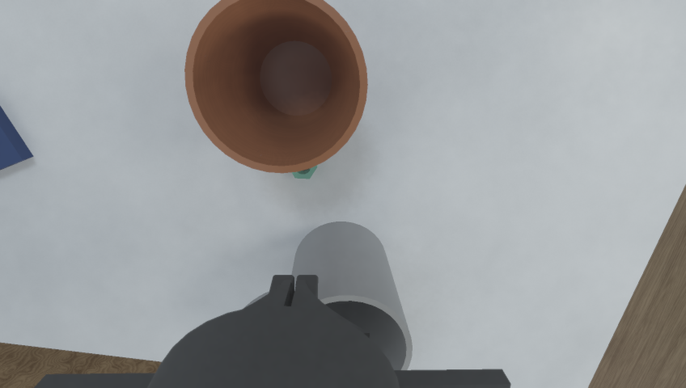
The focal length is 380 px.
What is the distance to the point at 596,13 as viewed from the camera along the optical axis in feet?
0.73

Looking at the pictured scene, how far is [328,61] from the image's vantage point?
22.1 cm

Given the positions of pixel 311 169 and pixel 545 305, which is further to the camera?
pixel 545 305

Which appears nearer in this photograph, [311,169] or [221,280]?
[311,169]

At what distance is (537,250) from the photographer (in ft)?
0.89

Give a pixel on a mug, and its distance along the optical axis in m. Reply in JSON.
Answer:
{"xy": [357, 278], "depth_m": 0.190}

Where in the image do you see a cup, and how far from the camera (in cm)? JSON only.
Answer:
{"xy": [276, 82], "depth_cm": 22.6}

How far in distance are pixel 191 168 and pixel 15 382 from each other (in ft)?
2.16

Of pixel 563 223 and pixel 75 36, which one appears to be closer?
pixel 75 36

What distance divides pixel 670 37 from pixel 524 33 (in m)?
0.09

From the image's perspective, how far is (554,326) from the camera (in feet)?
0.96

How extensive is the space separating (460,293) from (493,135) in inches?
4.63

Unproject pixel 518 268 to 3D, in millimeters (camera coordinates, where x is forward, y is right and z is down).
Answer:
(276, 127, 54)

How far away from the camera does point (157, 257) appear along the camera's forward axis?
0.864 feet

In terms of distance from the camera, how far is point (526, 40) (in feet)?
0.74

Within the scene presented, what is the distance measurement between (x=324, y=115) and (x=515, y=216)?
15.3 cm

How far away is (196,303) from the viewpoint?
27.6 cm

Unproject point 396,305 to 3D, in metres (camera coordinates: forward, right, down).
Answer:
(0.188, 0.027, 0.055)

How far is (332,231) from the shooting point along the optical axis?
9.63 inches
